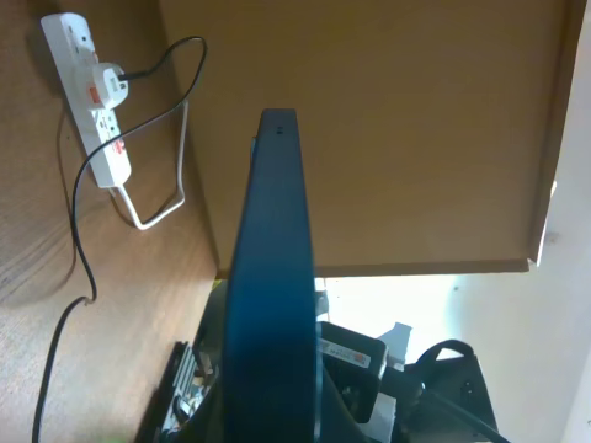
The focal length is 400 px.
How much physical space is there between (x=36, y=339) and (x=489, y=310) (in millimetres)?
2942

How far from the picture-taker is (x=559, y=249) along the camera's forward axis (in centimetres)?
254.6

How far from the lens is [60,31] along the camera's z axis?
43.1 cm

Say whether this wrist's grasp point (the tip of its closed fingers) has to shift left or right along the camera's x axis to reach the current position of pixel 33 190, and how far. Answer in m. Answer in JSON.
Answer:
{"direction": "left", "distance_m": 0.263}

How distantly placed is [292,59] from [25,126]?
537mm

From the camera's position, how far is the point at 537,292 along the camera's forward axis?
2699 millimetres

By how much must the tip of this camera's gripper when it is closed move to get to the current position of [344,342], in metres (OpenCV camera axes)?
(0.029, 0.030, 0.115)

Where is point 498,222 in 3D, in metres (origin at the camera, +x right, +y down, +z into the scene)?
(0.466, 0.002, 0.930)

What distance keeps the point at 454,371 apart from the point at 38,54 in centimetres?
50.3

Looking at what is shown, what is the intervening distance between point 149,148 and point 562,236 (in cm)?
265.0

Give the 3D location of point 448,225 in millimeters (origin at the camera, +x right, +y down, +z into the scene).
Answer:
(358, 10, 945)

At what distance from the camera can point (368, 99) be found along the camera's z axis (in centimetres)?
82.3

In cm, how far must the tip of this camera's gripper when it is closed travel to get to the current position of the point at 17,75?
43.9

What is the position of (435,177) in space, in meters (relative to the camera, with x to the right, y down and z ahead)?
(0.308, -0.096, 0.891)

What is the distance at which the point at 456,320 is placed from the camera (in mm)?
2856

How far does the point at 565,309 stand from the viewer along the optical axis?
272.8cm

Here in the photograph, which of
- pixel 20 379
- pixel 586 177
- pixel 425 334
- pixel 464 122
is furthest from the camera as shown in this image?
pixel 425 334

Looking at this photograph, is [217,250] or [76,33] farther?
[217,250]

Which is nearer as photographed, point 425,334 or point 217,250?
point 217,250

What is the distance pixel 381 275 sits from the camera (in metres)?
1.019

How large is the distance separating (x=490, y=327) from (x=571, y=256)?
71.3 cm

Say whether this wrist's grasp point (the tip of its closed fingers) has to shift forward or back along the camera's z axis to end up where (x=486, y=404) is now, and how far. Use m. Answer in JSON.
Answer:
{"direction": "forward", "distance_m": 0.165}

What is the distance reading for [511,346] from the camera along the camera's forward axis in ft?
9.535

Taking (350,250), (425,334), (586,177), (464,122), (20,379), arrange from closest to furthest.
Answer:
1. (20,379)
2. (464,122)
3. (350,250)
4. (586,177)
5. (425,334)

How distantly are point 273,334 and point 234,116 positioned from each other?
0.845m

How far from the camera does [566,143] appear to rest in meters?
2.249

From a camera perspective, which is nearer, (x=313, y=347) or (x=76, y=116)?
(x=313, y=347)
